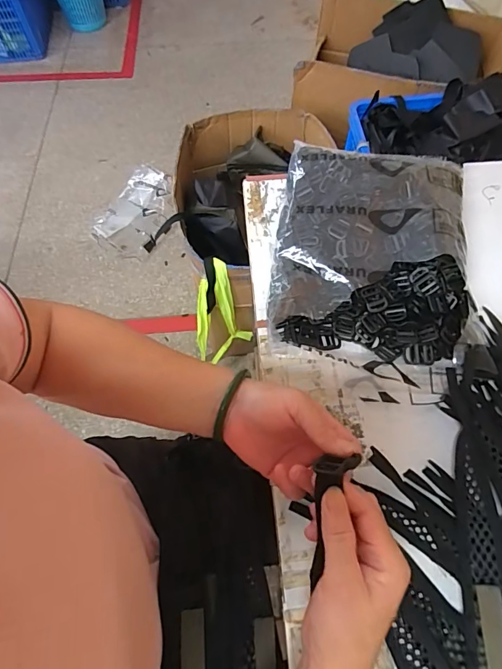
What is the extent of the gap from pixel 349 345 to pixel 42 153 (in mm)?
1615

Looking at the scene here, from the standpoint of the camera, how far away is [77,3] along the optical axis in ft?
6.234

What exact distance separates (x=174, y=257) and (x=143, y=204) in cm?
23.2

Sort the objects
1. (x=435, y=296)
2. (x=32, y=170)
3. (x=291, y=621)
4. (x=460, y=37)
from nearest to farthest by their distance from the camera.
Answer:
(x=291, y=621), (x=435, y=296), (x=460, y=37), (x=32, y=170)

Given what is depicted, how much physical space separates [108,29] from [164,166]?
986mm

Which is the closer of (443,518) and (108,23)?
(443,518)

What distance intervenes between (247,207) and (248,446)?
1.276 feet

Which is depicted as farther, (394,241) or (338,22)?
(338,22)

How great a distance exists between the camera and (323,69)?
103.1 centimetres

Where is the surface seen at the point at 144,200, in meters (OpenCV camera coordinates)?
(-0.389, -0.498, 1.486)

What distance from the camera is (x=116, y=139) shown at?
167.7cm

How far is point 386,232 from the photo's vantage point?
0.549 metres

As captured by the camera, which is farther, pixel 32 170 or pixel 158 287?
pixel 32 170

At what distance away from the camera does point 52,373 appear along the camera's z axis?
1.252 ft

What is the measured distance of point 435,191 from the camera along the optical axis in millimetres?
555

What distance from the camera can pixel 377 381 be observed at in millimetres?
492

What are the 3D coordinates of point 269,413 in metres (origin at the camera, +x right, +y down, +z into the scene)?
(0.016, 0.064, 0.365)

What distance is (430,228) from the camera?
1.747ft

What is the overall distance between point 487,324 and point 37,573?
53.1 cm

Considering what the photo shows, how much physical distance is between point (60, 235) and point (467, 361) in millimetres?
1409

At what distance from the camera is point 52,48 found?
1972 millimetres

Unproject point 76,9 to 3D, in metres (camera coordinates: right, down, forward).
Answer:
(-0.863, -1.617, 1.917)

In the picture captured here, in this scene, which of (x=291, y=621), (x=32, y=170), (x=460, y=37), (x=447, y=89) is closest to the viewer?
(x=291, y=621)
